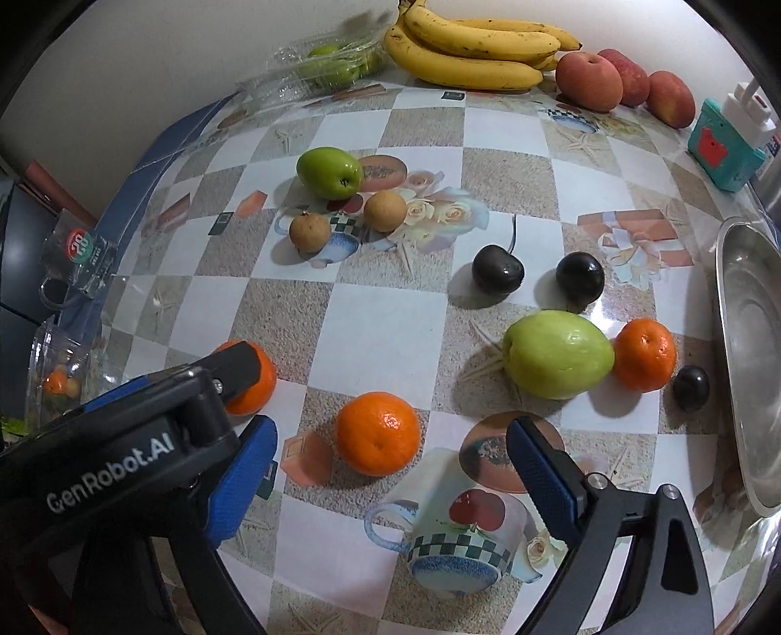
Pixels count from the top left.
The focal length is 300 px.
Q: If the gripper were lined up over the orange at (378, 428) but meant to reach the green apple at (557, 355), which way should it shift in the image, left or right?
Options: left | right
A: right
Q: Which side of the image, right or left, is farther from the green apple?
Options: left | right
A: left
